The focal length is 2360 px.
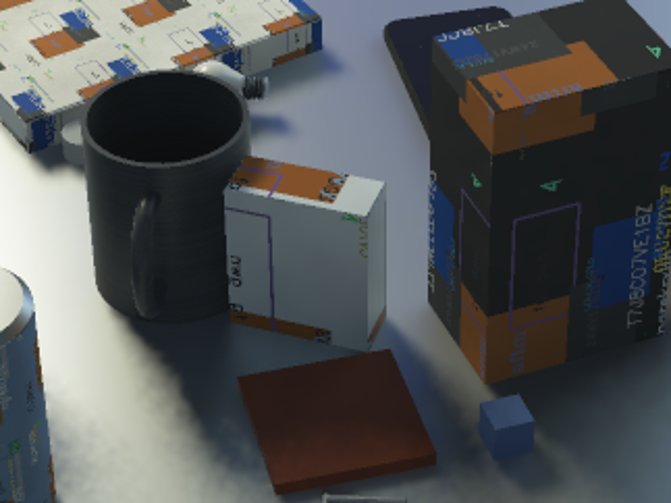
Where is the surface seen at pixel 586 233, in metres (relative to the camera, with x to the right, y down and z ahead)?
(0.118, -0.008, 1.119)

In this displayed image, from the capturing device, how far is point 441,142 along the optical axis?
1.12m

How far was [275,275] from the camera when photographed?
3.813 feet

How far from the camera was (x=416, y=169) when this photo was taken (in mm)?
1293

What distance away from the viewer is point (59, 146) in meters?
1.31

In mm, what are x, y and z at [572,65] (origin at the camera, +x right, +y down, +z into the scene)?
(108, -85, 1081)

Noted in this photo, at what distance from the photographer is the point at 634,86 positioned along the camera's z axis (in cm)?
107.5

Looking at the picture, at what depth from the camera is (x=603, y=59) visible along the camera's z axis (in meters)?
1.08

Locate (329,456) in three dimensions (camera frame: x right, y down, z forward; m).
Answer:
(-0.003, 0.096, 1.106)

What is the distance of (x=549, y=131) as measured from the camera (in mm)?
1072

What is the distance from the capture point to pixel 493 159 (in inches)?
42.06

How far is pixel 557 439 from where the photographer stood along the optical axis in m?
1.12
